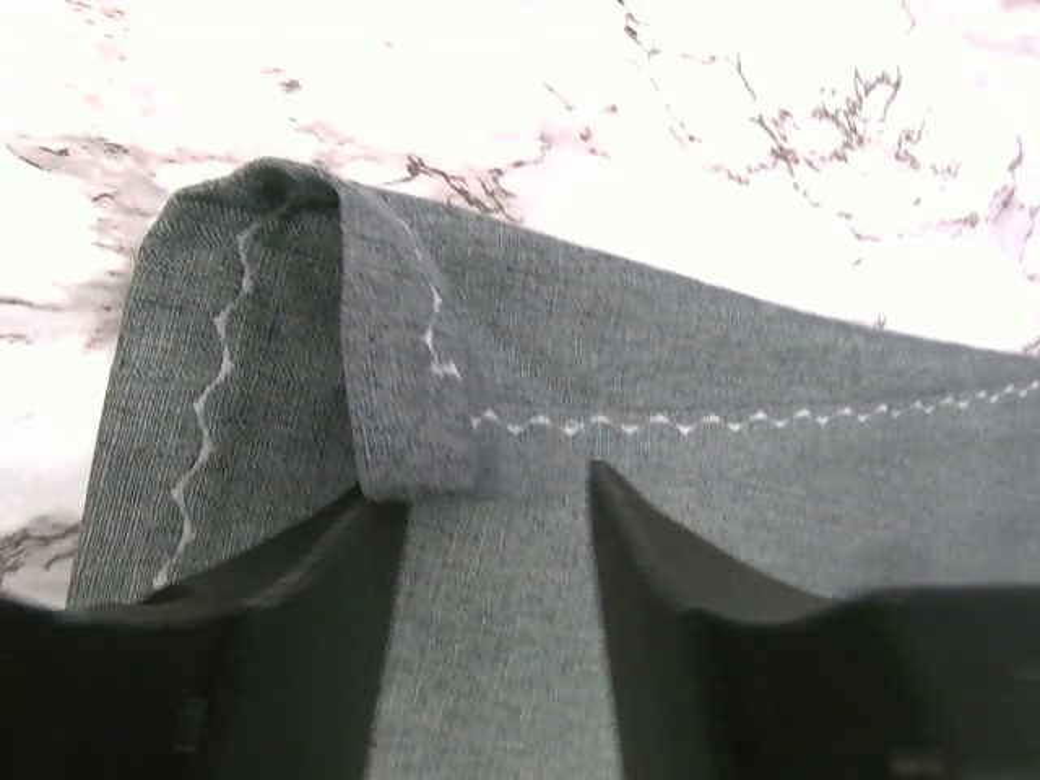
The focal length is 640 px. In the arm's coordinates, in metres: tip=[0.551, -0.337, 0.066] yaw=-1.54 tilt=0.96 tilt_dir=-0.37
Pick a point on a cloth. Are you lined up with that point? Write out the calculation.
Cloth: pixel (410, 385)
Where the gripper would land if lowered straight down: (460, 467)
Error right in the image ≈ -0.017 m
Error up in the image ≈ 0.022 m
Image right, in the arm's axes = (cos(yaw), sin(yaw)) = (cos(-1.54), sin(-1.54)) = (0.031, -1.000)
Image up, in the arm's axes = (-sin(yaw), cos(yaw)) = (1.000, 0.031)
Move = error right * image right + error up * image up = -0.017 * (0.031, -1.000) + 0.022 * (1.000, 0.031) = (0.021, 0.018) m
New position = tip + move = (0.551, -0.337) + (0.021, 0.018) = (0.572, -0.319) m
Distance to move = sqrt(0.021^2 + 0.018^2) = 0.028 m
Lined up (within 0.02 m)? 0.028 >= 0.02, so no
